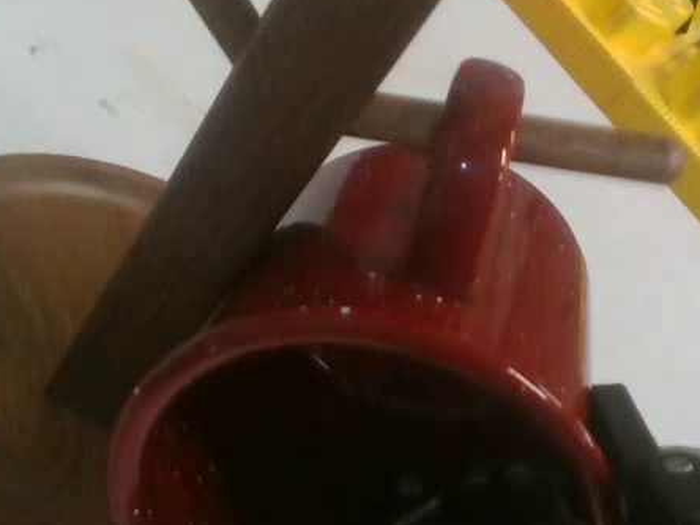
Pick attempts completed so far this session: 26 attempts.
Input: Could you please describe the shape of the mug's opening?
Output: Round
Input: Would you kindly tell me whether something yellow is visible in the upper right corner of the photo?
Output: Yes, there is.
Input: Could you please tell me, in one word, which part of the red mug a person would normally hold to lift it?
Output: Handle
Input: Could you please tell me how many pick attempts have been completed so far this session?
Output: 26 attempts
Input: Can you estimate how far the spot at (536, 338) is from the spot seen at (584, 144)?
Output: 4.2 cm
